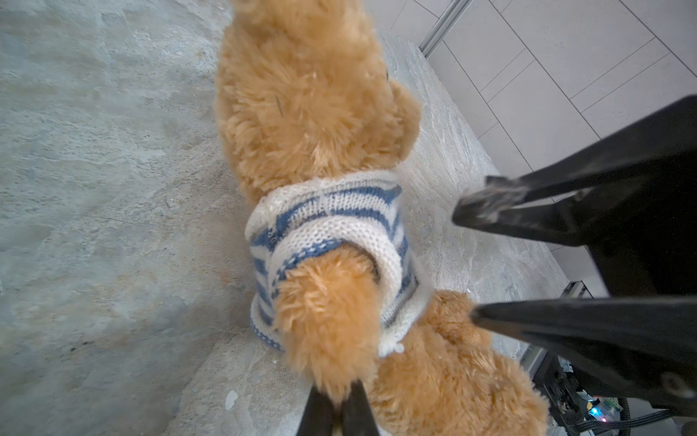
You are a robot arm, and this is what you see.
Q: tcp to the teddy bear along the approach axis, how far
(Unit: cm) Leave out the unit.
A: 3.8
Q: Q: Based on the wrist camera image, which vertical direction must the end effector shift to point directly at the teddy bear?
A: up
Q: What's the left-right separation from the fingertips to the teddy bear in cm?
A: left 0.6
